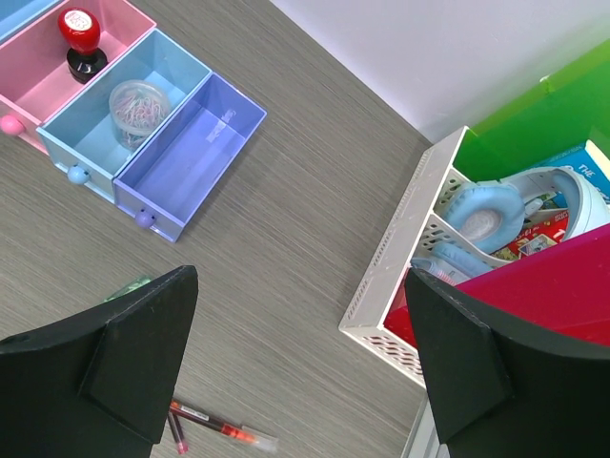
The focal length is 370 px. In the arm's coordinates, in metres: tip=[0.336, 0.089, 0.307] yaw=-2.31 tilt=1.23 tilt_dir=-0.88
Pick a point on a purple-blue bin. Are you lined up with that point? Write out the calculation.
Purple-blue bin: pixel (168, 180)
Where the gripper would land, going straight down: (199, 325)
Error right in the picture ≈ -0.051 m
Error up in the picture ≈ 0.157 m
Picture right, in the arm's axes = (cos(yaw), sin(yaw)) = (cos(-2.31), sin(-2.31)) = (-0.674, -0.739)
Picture up, in the arm's axes = (-sin(yaw), cos(yaw)) = (0.739, -0.674)
Move = error right · picture right + error up · picture up = -0.051 · (-0.674, -0.739) + 0.157 · (0.739, -0.674) = (0.150, -0.068) m
Goal = tip + move = (0.336, 0.089) + (0.150, -0.068) = (0.486, 0.021) m
Distance to move = √(0.150² + (-0.068)²) = 0.165 m
Lined up (within 0.02 m)? 0.165 ≥ 0.02, so no
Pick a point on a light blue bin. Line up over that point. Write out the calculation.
Light blue bin: pixel (98, 155)
Where the gripper would land, going straight down: (199, 325)
Error right in the picture ≈ -0.126 m
Error up in the picture ≈ 0.174 m
Picture right, in the arm's axes = (cos(yaw), sin(yaw)) = (cos(-2.31), sin(-2.31)) = (-0.674, -0.739)
Picture up, in the arm's axes = (-sin(yaw), cos(yaw)) = (0.739, -0.674)
Move = error right · picture right + error up · picture up = -0.126 · (-0.674, -0.739) + 0.174 · (0.739, -0.674) = (0.214, -0.024) m
Goal = tip + move = (0.336, 0.089) + (0.214, -0.024) = (0.550, 0.065) m
Distance to move = √(0.214² + (-0.024)²) = 0.215 m
Lined up to begin with (within 0.02 m)? 0.215 ≥ 0.02, so no
